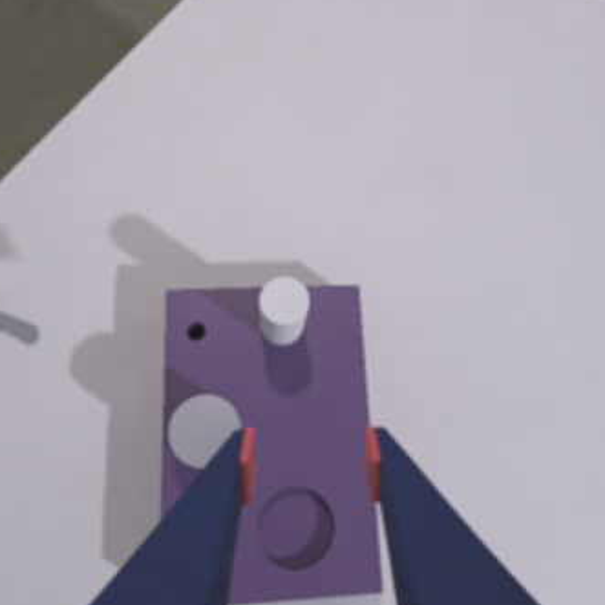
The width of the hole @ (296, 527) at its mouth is 3cm.
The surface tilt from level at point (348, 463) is 0 degrees.
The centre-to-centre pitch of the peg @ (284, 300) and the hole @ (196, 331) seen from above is 4cm.
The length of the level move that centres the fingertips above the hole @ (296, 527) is 3cm.
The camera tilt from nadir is 16 degrees.
